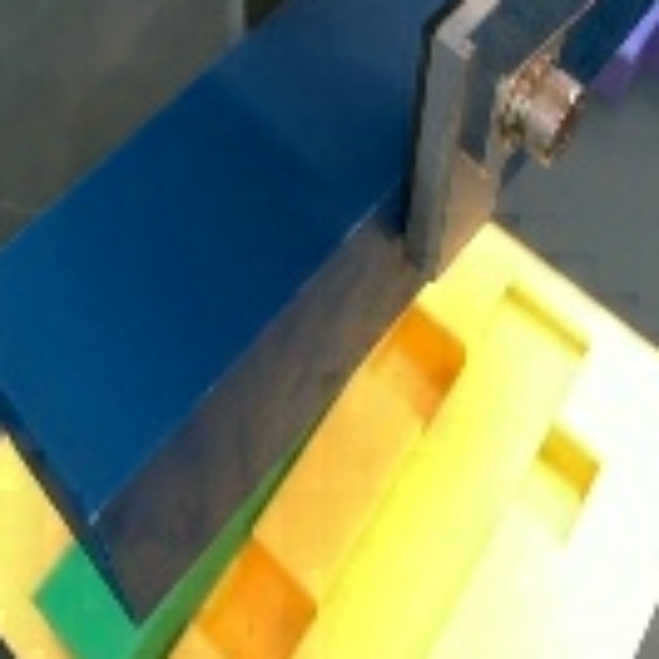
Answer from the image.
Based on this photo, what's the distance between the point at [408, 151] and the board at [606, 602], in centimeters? 19.7 cm
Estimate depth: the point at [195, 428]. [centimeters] 12.5 cm
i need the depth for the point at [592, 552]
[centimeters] 29.6 cm
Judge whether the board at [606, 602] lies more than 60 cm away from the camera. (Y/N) N
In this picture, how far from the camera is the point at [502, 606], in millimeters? 288 mm
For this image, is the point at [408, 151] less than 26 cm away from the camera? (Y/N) Y
